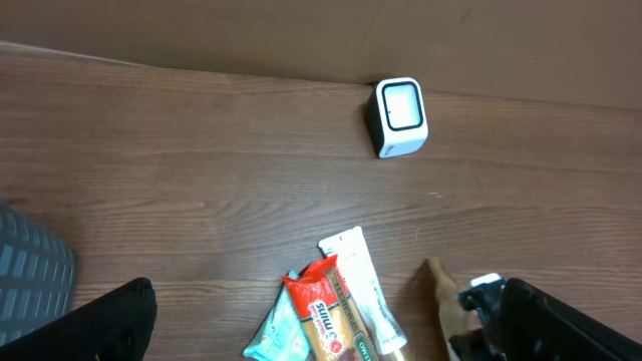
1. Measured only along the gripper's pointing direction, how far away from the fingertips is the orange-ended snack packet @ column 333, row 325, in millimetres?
Roughly 247 millimetres.
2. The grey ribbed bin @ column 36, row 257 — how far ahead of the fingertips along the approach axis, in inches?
Roughly 8.2 inches.
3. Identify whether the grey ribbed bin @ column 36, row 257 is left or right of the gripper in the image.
Left.
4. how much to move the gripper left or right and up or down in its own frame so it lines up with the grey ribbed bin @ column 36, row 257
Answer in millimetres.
313 millimetres left; 157 millimetres down.
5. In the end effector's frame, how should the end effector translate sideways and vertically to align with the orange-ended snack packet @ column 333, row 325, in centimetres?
1.5 centimetres right; 30.7 centimetres down.
